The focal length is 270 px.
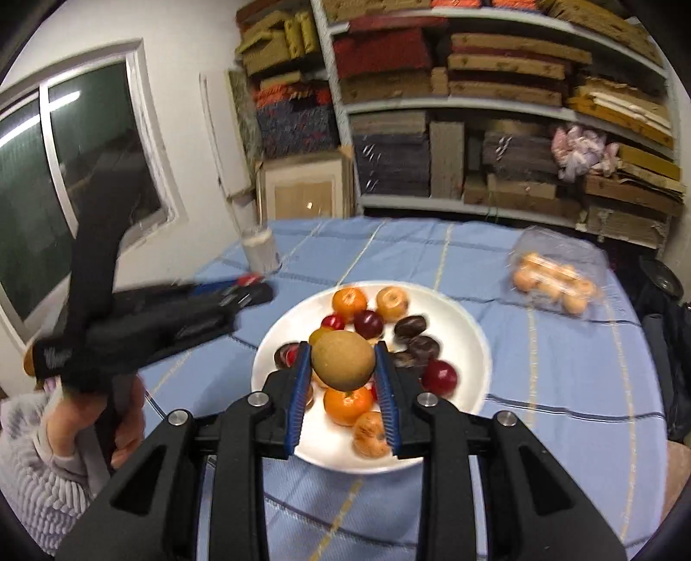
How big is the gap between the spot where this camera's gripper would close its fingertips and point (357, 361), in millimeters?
22

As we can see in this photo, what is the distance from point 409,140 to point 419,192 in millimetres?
274

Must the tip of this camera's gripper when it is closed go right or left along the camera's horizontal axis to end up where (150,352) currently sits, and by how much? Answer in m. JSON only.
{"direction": "left", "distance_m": 0.094}

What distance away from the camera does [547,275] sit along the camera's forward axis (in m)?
0.32

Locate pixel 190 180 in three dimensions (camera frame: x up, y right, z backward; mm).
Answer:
(572, -835, -1214)

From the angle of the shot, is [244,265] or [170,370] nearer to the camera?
[170,370]

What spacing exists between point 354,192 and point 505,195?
2.567 ft

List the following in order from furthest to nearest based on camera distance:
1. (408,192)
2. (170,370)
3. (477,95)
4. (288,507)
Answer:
(408,192) → (477,95) → (170,370) → (288,507)

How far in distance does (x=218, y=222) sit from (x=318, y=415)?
1464mm

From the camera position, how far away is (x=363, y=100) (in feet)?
3.51

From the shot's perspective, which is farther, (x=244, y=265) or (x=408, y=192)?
(x=408, y=192)

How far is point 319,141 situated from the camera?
1.38 m

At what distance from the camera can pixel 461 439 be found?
0.190 feet

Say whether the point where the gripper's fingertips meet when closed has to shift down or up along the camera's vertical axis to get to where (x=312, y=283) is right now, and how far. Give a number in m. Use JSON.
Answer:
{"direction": "up", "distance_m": 0.037}

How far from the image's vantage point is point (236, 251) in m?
0.62

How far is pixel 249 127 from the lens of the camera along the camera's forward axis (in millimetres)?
1410

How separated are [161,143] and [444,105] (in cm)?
141.1

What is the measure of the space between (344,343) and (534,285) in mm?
359

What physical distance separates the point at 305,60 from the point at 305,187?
32.57 inches

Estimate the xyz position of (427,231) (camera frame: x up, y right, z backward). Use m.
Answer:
(0.113, 0.187, -0.548)

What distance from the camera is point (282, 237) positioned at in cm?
65.0

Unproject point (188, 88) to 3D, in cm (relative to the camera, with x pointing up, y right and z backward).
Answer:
(108.8, -85.3, -98.5)

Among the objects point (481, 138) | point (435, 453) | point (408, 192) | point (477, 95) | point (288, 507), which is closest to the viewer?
point (435, 453)

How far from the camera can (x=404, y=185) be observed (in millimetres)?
1284

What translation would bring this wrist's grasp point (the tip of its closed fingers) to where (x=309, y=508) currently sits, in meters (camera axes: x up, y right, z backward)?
(-0.170, -0.031, -0.048)

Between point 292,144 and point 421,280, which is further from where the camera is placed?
point 292,144

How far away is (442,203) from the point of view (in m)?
1.22
